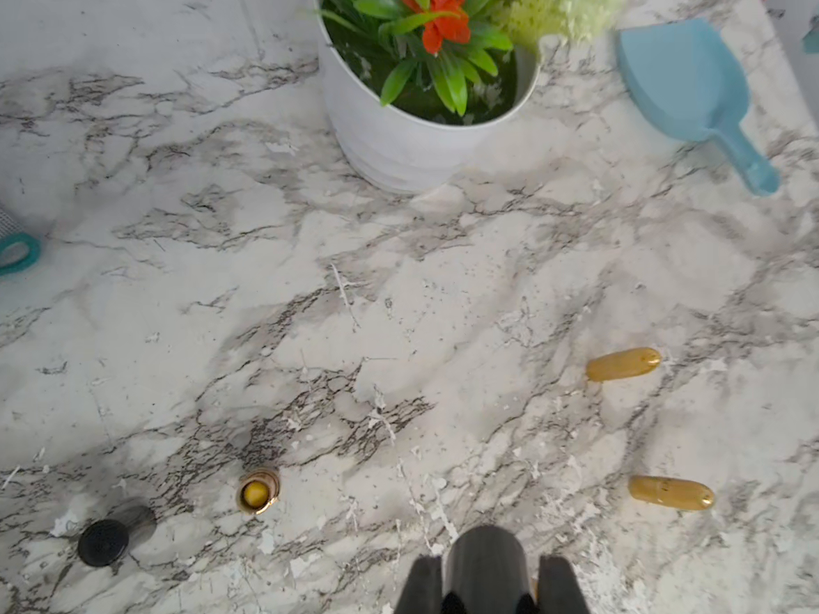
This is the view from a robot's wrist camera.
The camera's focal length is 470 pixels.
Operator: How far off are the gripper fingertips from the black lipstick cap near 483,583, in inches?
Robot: From the end effector fingertips to the black lipstick cap near 483,583 it is 0.4 in.
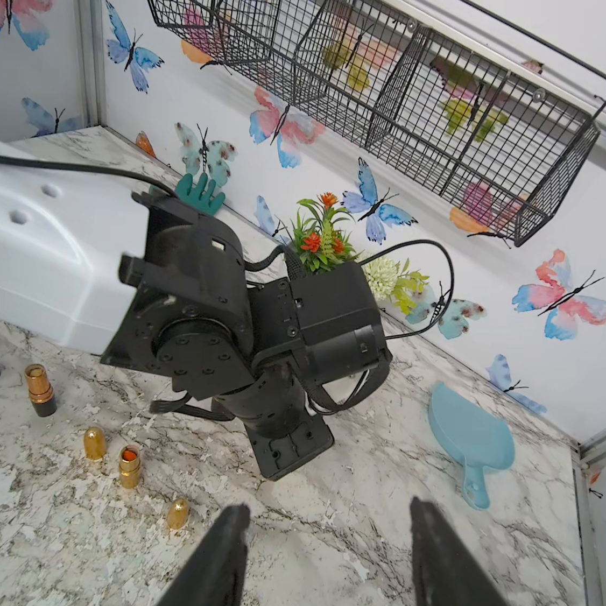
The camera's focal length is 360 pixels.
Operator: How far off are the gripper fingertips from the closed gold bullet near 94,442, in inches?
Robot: From the end effector fingertips to the closed gold bullet near 94,442 it is 13.7 in.
